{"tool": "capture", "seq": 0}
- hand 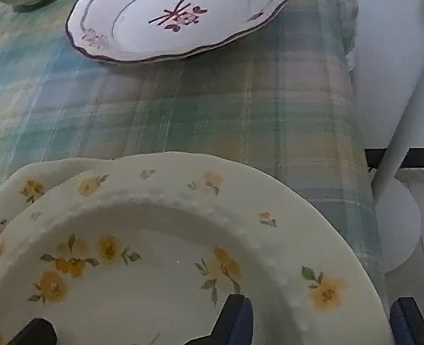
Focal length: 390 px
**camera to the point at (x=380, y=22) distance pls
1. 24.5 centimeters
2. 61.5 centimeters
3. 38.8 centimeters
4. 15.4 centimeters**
2

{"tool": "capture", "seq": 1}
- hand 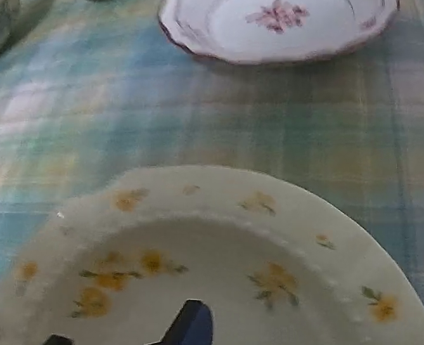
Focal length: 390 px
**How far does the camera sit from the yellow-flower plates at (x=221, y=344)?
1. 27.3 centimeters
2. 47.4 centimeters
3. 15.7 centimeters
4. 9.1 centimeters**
3

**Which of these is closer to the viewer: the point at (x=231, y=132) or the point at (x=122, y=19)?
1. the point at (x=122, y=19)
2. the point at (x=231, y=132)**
2

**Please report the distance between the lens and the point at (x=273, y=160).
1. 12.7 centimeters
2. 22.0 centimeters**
2

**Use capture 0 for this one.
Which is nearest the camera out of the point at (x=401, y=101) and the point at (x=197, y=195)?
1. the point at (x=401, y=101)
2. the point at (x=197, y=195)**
2

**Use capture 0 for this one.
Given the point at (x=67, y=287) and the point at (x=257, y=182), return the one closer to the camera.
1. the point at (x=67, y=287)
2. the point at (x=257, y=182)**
2

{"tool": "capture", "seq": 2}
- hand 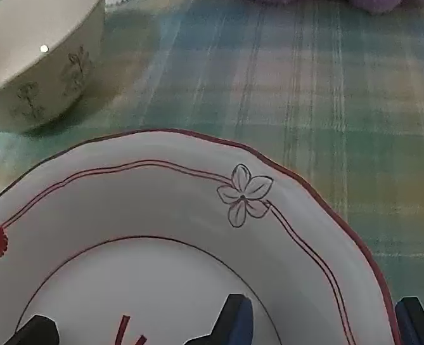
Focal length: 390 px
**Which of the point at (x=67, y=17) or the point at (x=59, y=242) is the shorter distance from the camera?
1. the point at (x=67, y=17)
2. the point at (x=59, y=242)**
2

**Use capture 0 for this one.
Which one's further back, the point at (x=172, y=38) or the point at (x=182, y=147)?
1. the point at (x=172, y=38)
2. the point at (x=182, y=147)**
1

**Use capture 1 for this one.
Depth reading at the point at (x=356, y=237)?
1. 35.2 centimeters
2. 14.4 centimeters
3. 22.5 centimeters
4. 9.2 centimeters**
2

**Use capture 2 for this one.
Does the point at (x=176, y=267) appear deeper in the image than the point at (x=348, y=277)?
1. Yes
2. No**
1

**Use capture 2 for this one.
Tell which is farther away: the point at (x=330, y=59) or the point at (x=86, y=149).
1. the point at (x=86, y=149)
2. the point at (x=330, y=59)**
2

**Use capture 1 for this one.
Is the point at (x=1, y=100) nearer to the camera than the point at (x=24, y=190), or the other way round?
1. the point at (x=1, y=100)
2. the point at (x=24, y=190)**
2

